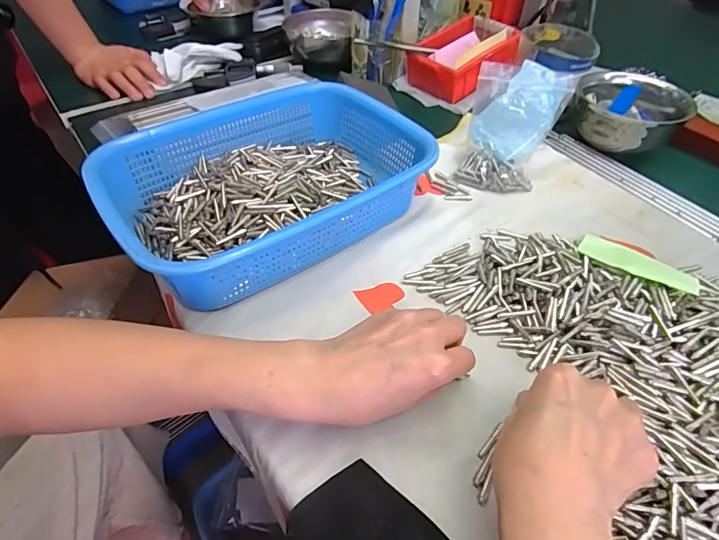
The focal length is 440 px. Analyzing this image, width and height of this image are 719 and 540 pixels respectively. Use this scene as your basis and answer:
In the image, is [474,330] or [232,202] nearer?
[474,330]

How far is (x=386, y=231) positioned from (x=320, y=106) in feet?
0.588

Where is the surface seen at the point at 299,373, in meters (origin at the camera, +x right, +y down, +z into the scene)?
(-0.035, 0.061, 0.260)

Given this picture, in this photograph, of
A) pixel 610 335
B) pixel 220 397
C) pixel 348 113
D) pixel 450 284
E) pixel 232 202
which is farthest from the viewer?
pixel 348 113

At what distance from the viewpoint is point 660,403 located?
0.302 meters

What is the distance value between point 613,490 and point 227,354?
218 millimetres

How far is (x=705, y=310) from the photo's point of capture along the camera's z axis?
350 mm

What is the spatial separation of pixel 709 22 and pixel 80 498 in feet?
4.671

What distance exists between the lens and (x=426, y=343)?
0.869 ft

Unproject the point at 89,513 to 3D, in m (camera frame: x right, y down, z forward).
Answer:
(-0.327, 0.295, 0.534)

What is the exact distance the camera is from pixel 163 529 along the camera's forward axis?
28.43 inches

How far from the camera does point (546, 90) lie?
0.442 metres

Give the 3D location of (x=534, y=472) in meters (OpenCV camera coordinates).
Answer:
(0.085, 0.098, 0.213)

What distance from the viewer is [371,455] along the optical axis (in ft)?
0.922

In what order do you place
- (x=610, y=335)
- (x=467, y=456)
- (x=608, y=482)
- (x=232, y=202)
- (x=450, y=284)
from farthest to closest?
(x=232, y=202), (x=450, y=284), (x=610, y=335), (x=467, y=456), (x=608, y=482)

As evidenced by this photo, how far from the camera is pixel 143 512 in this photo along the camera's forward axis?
0.681m

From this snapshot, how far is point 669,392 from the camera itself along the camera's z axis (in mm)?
310

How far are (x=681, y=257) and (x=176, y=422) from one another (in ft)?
3.044

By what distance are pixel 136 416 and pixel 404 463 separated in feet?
0.556

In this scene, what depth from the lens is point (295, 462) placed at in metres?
0.282

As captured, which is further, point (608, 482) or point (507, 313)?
point (507, 313)

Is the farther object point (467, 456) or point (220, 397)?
point (467, 456)

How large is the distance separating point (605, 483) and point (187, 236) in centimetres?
35.9
